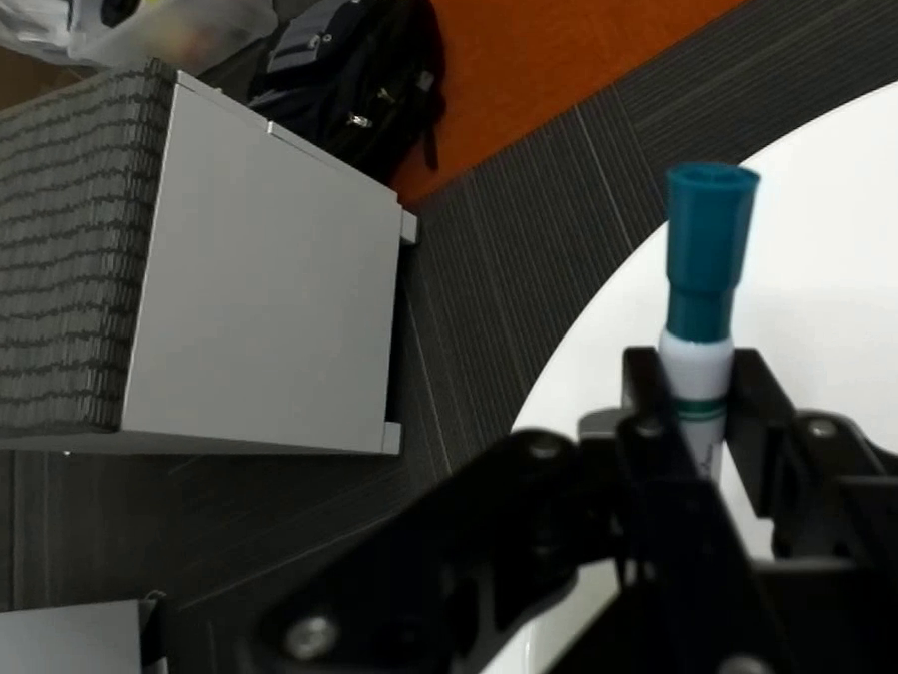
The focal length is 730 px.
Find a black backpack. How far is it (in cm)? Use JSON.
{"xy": [347, 76], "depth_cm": 130.9}
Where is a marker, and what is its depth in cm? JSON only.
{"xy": [708, 186], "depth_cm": 14.2}
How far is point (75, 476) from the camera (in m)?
1.65
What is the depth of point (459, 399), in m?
1.24
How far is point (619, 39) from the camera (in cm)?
127.0
